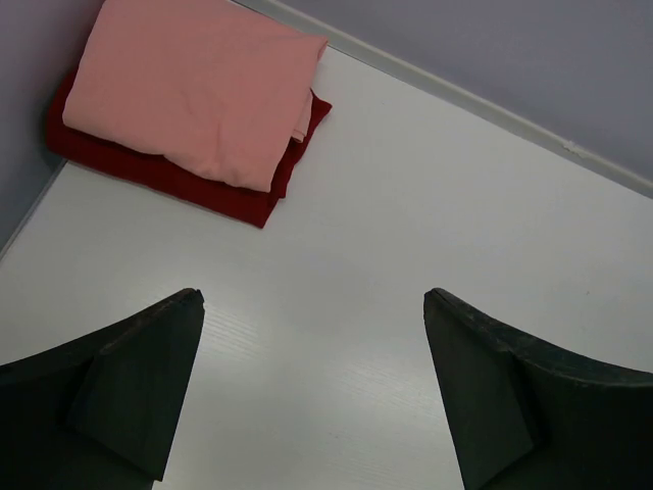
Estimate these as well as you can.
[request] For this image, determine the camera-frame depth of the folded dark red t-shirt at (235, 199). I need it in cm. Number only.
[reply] 42.7
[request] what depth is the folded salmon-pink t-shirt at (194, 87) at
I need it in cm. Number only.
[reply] 40.2
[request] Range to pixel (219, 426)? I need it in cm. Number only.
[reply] 37.9
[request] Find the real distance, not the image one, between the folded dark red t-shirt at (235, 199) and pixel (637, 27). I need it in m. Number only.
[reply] 0.475
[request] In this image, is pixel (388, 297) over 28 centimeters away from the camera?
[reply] yes
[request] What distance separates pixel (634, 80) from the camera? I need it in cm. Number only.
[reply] 48.5
